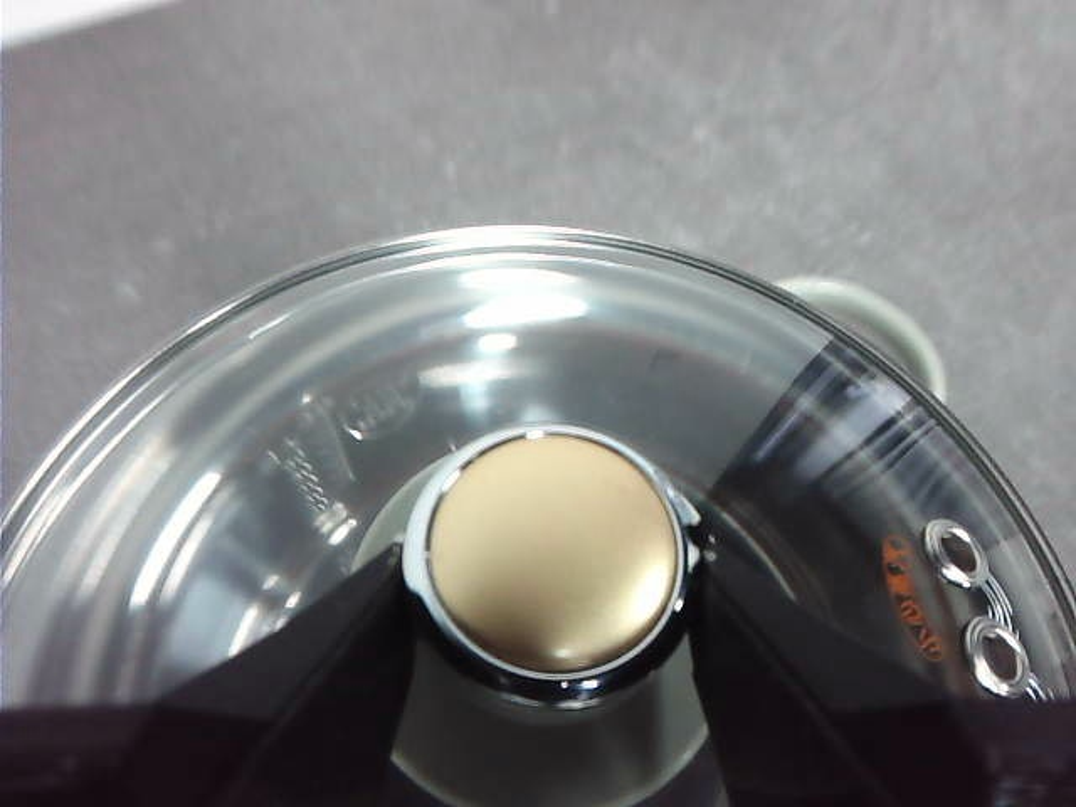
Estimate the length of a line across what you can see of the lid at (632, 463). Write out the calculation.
True size: about 21.4 cm
Edge pixels: (40, 469), (987, 460)
Size in pixels = sqrt((987 - 40)^2 + (469 - 460)^2) = 947 px
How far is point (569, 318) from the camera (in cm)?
20.8
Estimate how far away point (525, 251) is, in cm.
21.0
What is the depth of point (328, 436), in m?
0.201
